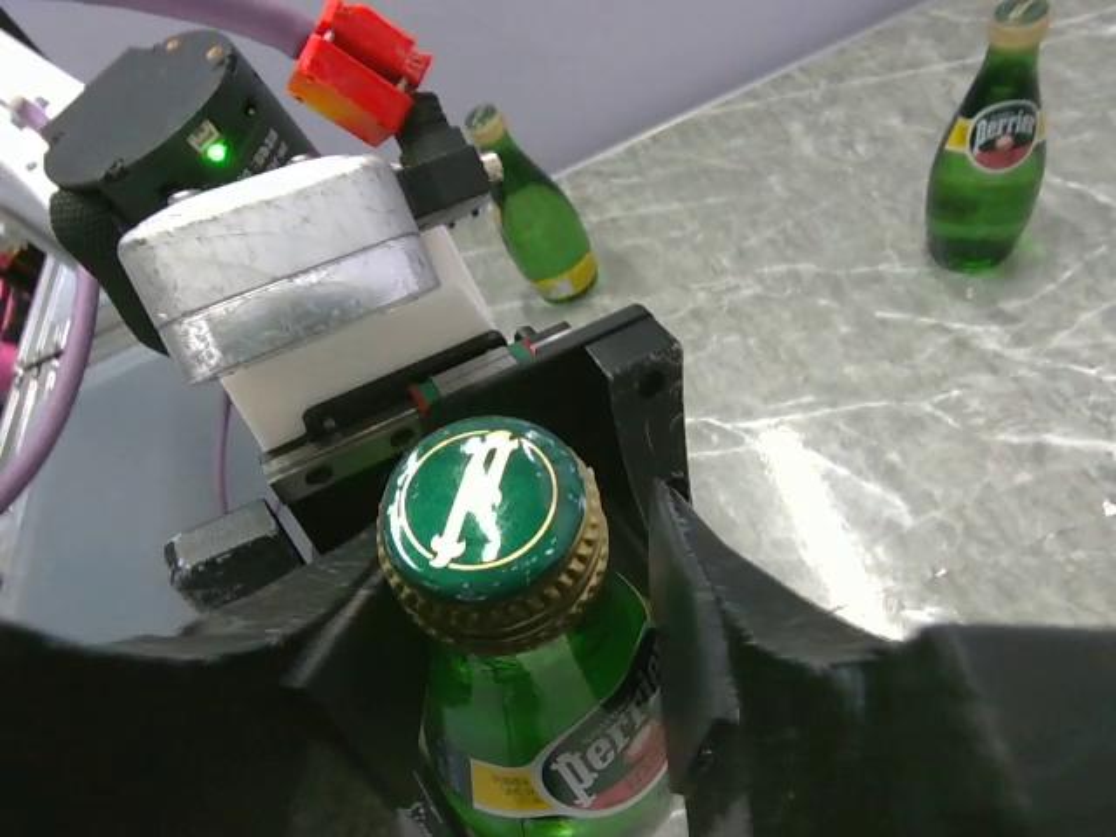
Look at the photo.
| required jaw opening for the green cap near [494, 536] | 32 mm. |
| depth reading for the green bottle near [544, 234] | 563 mm. |
